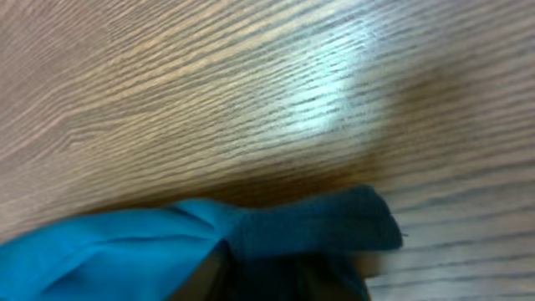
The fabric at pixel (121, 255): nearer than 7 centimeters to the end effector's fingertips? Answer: no
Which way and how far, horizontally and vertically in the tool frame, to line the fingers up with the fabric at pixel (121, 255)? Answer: left: 10.4 centimeters, down: 8.0 centimeters
